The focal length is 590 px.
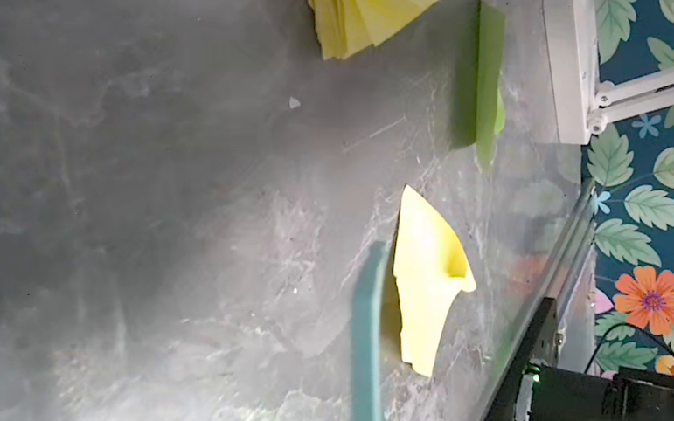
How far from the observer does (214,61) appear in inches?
6.52

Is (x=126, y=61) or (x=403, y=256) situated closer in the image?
(x=126, y=61)

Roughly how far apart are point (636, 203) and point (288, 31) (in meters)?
0.597

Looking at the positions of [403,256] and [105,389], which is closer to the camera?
[105,389]

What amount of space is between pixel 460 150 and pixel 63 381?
235mm

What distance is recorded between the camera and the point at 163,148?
154 millimetres

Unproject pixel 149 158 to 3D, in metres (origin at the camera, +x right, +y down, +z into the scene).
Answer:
(-0.046, -0.012, 0.150)

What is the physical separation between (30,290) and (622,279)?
0.717 m

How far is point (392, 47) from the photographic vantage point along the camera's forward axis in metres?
0.249

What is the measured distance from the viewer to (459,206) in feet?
1.071

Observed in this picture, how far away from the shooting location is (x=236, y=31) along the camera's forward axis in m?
0.172

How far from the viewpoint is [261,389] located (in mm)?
193

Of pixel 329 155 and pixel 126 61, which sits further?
pixel 329 155

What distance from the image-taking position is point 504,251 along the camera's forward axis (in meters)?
0.402

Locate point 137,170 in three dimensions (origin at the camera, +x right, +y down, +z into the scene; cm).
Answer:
(-4.8, -0.9, 14.7)

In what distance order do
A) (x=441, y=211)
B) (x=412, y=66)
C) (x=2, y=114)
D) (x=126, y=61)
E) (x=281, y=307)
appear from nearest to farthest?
(x=2, y=114) → (x=126, y=61) → (x=281, y=307) → (x=412, y=66) → (x=441, y=211)

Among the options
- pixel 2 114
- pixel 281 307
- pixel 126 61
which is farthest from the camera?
pixel 281 307

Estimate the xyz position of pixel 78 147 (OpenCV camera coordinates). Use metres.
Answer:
(-0.057, -0.013, 0.134)

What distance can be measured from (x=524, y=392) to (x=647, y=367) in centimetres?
40.3

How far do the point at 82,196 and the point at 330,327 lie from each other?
0.113 metres

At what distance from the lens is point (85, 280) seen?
13.8cm

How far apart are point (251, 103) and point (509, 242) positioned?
28.0 centimetres

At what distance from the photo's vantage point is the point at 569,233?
574 mm
